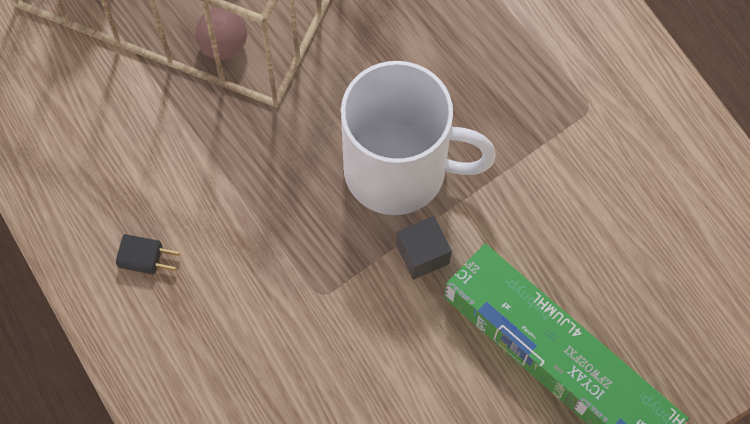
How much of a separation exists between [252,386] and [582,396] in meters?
0.249

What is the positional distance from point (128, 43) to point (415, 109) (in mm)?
250

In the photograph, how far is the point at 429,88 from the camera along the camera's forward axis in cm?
103.7

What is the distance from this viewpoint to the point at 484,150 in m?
1.027

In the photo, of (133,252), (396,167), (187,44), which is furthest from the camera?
(187,44)

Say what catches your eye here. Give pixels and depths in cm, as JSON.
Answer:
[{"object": "ball", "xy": [224, 34], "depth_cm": 110.6}, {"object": "cube", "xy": [424, 247], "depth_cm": 105.0}]

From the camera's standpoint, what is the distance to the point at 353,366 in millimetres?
1050

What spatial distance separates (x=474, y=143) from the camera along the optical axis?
101.9cm

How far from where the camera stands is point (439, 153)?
1.013 metres

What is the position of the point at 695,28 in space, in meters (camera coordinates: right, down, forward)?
(0.500, -0.286, 2.133)

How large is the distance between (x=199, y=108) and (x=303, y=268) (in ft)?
0.542

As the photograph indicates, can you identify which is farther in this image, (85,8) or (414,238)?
(85,8)

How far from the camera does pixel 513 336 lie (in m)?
1.020

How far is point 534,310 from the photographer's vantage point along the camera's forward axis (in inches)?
40.45

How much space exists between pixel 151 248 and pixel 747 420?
1.127 metres

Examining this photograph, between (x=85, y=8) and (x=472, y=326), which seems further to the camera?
(x=85, y=8)

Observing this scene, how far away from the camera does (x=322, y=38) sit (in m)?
1.150

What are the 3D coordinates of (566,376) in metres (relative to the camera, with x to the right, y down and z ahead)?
(0.141, 0.122, 1.009)
